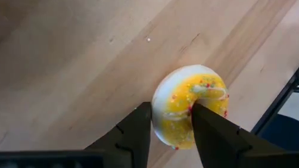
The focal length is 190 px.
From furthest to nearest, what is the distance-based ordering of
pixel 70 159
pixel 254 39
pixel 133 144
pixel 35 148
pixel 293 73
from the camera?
pixel 293 73 > pixel 254 39 > pixel 35 148 > pixel 133 144 > pixel 70 159

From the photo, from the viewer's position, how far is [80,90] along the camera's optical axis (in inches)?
3.45

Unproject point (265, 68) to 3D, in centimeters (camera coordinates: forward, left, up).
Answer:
(14.4, -8.9, 1.2)

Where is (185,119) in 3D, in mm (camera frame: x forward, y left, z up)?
(98, -19, -18)

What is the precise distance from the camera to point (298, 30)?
5.78 inches

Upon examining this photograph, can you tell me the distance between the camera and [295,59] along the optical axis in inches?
6.24

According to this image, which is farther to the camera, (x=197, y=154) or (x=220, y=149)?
(x=197, y=154)

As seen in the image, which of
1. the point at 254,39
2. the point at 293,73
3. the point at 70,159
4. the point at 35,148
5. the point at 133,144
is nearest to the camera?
the point at 70,159

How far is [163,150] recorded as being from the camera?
4.92 inches

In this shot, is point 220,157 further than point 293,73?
No

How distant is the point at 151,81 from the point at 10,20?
0.06m

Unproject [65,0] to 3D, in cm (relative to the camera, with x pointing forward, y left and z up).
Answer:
(7.3, 3.2, 3.2)

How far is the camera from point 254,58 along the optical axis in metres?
0.13

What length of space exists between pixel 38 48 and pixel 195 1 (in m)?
0.08

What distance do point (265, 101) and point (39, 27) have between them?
16.8cm

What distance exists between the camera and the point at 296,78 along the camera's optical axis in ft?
0.56

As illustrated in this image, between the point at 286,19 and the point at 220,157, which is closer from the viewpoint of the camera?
the point at 220,157

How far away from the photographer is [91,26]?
0.08 meters

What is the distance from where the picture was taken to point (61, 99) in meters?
0.09

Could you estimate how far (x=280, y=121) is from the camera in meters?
0.19

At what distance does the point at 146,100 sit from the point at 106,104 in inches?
0.86

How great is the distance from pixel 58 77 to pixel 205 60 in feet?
0.26
